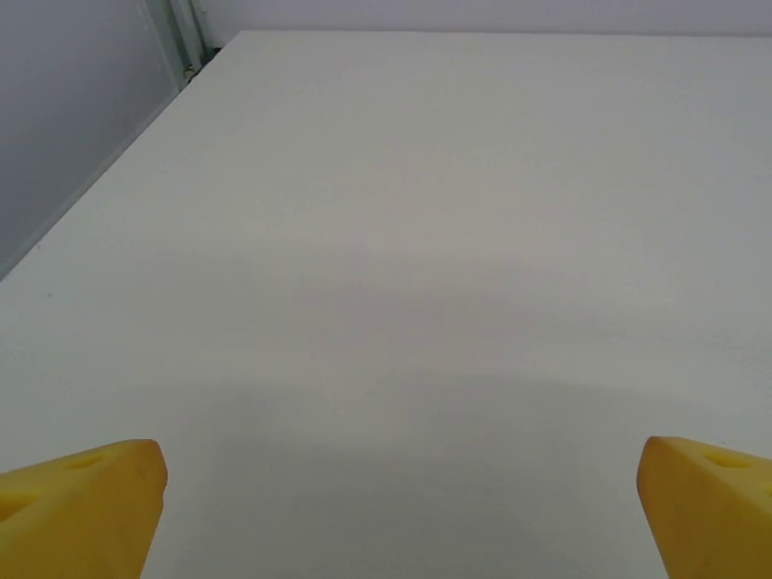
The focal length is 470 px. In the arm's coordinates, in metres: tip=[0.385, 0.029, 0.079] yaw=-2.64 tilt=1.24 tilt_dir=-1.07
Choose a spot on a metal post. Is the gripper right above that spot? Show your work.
Metal post: at (186, 34)
Going straight down, the gripper lands at: (389, 564)
Offset right in the picture ~ -0.176 m
Offset up in the picture ~ 0.396 m
Picture right, in the arm's axes = (cos(yaw), sin(yaw)) = (cos(-2.64), sin(-2.64)) = (-0.877, -0.481)
Picture up, in the arm's axes = (-sin(yaw), cos(yaw)) = (0.481, -0.877)
Move = offset right * picture right + offset up * picture up = -0.176 * (-0.877, -0.481) + 0.396 * (0.481, -0.877) = (0.345, -0.263) m
Target = tip + move = (0.385, 0.029) + (0.345, -0.263) = (0.730, -0.234) m
Length of the move = sqrt(0.345**2 + (-0.263)**2) = 0.434 m
Lined up (within 0.02 m)? 0.434 >= 0.02, so no
